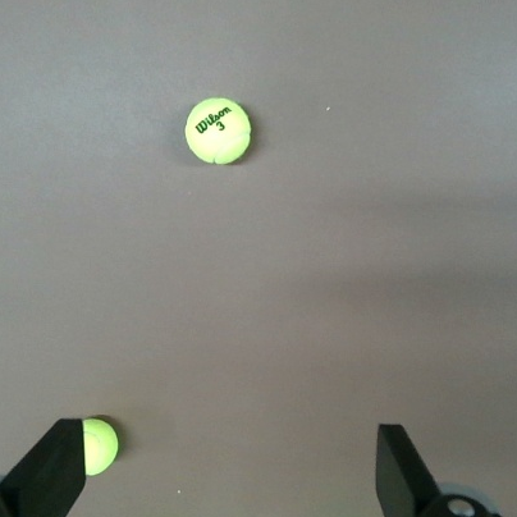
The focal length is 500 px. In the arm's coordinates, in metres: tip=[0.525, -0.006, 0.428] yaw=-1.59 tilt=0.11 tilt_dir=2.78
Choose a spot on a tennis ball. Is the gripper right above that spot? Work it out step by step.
Tennis ball: pixel (216, 129)
Going straight down, the gripper lands at: (267, 247)
Error right in the image ~ -0.048 m
Error up in the image ~ 0.131 m
Image right, in the arm's axes = (cos(yaw), sin(yaw)) = (cos(-1.59), sin(-1.59)) = (-0.019, -1.000)
Image up, in the arm's axes = (-sin(yaw), cos(yaw)) = (1.000, -0.019)
Move = error right * image right + error up * image up = -0.048 * (-0.019, -1.000) + 0.131 * (1.000, -0.019) = (0.132, 0.046) m
New position = tip + move = (0.525, -0.006) + (0.132, 0.046) = (0.657, 0.040) m
Distance to move = sqrt(0.132**2 + 0.046**2) = 0.140 m
Lined up (within 0.02 m)? 0.140 >= 0.02, so no
